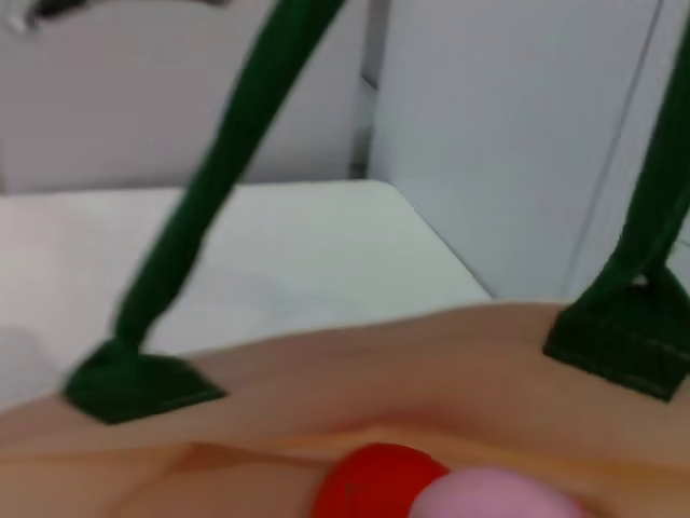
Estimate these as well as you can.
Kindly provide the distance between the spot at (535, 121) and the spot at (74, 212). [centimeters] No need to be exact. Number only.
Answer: 46
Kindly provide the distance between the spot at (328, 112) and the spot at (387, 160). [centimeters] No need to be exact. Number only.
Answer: 9
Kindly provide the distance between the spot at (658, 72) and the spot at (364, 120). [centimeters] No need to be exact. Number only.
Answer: 45
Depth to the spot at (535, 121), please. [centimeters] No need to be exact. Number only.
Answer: 52
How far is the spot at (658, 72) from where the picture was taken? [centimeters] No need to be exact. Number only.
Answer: 40
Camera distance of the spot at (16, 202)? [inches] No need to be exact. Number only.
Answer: 27
